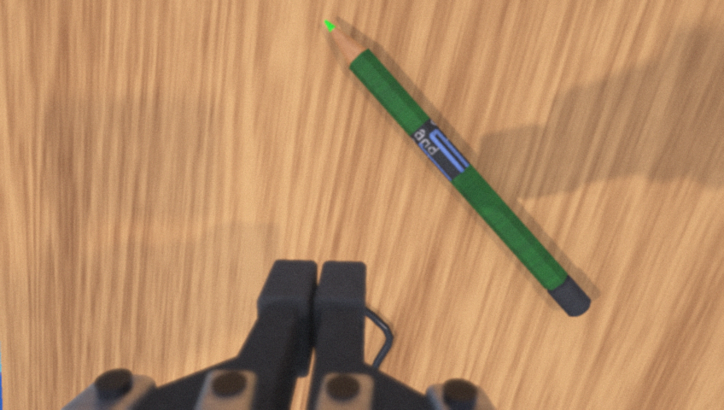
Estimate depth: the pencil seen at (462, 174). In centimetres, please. 15.3
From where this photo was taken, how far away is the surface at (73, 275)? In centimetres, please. 21.2
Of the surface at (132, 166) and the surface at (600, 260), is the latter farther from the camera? No.
